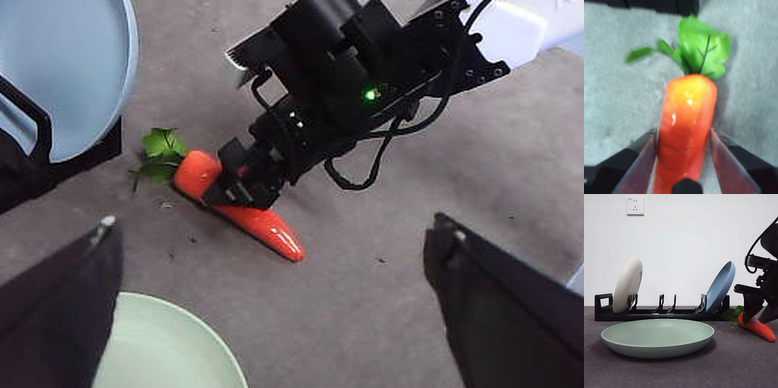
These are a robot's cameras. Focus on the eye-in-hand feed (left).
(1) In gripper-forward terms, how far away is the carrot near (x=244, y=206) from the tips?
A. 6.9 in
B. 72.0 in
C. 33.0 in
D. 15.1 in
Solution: D.
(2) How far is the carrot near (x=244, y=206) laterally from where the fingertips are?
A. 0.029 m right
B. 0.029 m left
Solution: B.
